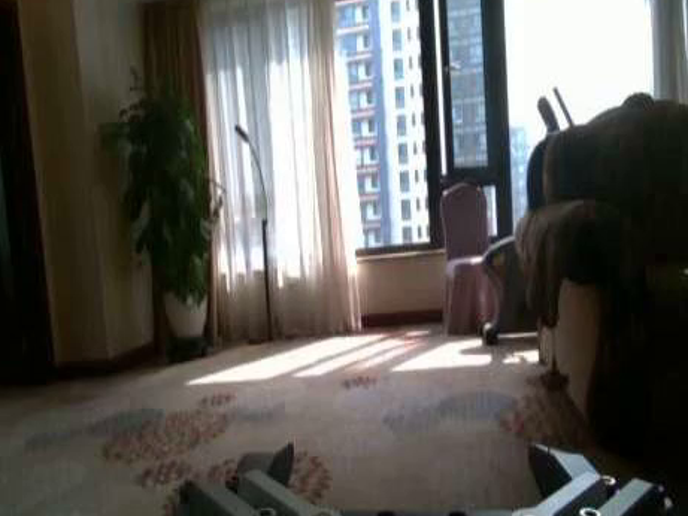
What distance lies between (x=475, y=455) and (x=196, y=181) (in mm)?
2905

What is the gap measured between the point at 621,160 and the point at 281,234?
9.691 ft

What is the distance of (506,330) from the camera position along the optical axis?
3.262 metres

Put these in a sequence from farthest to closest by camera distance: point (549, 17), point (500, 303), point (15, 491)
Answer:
1. point (549, 17)
2. point (500, 303)
3. point (15, 491)

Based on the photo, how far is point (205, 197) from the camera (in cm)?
395.4

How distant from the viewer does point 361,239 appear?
4465 mm

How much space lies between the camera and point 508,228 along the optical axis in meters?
4.124

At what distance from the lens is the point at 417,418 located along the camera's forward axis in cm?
209.0

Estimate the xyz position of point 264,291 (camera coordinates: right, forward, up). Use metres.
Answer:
(-0.702, 4.448, -0.231)

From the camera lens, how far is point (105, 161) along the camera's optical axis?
3823 millimetres

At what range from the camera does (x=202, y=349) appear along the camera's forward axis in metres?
3.931

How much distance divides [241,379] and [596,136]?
2246mm

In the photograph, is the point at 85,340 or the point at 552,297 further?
the point at 85,340

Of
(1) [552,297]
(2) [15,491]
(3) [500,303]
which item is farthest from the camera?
(3) [500,303]

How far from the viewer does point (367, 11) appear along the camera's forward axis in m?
4.410

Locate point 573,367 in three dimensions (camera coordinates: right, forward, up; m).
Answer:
(0.834, 1.683, -0.297)

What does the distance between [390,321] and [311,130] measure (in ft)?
4.673

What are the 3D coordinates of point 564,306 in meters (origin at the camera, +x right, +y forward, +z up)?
(0.809, 1.713, -0.132)

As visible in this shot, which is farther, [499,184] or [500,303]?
[499,184]

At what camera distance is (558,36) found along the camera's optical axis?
404.7 cm

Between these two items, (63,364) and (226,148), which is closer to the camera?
(63,364)

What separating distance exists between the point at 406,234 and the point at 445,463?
2.856 m

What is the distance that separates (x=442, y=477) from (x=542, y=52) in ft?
11.216
